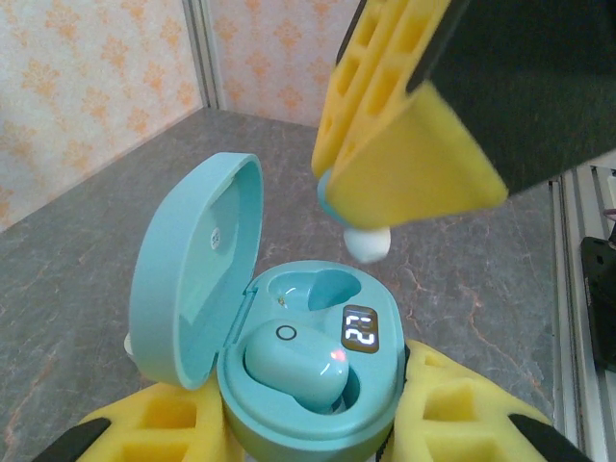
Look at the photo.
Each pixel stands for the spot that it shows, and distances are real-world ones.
Query: Give me the direct distance from point (425, 361) to point (486, 342). A rough figure will do. Answer in a sentence.
Result: In the real scene, point (425, 361) and point (486, 342) are separated by 36 cm, point to point.
Query: What's the range from the camera to point (486, 342)? A rough figure will do. Answer in a sentence.
Result: The distance between the lens and point (486, 342) is 39 cm.
Query: Tell me how far into the scene point (554, 324) sits, measured from the camera. A rough figure will do. Answer in a sentence.
Result: From the viewpoint of this photo, point (554, 324) is 40 cm away.
Query: Which of these two is further from the camera: point (247, 351), point (592, 313)? Answer in a sentence.
Result: Of point (247, 351) and point (592, 313), the more distant from the viewpoint is point (592, 313).
